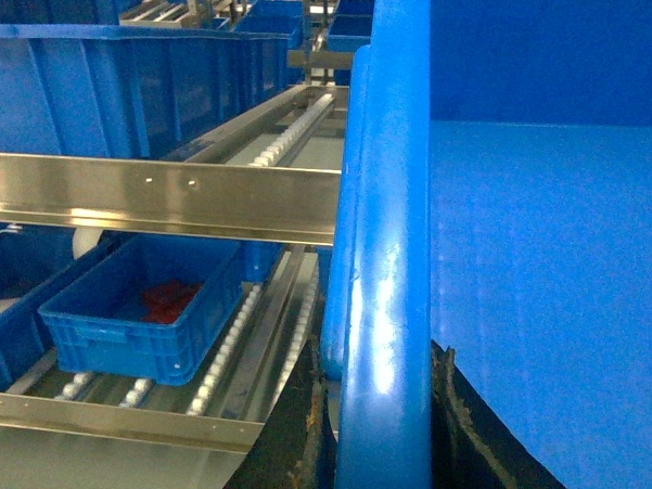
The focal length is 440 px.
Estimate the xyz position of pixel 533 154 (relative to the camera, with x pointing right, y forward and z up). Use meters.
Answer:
(0.134, 0.280, 0.058)

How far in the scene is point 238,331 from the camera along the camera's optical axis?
1160 mm

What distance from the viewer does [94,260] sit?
46.59 inches

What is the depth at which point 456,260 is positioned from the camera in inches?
9.99

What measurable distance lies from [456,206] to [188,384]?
0.93 metres

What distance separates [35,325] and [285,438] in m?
1.15

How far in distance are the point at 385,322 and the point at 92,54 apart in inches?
22.67

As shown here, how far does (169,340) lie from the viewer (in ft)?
3.01

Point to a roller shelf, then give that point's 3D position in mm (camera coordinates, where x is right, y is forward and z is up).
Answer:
(161, 193), at (-206, 553, 64)

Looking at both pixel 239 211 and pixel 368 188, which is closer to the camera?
pixel 368 188

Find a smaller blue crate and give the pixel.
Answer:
(139, 307)

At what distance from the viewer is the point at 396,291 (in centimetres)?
8.2

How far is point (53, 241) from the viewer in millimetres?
1210

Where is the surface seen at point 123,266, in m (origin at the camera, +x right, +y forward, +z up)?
(-0.552, 1.202, -0.059)

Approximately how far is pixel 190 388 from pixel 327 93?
0.92 m

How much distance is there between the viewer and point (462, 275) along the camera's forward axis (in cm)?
25.0

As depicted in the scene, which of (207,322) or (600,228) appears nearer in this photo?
(600,228)

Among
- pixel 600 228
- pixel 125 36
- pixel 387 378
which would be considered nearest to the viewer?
pixel 387 378

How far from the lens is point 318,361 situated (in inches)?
3.32
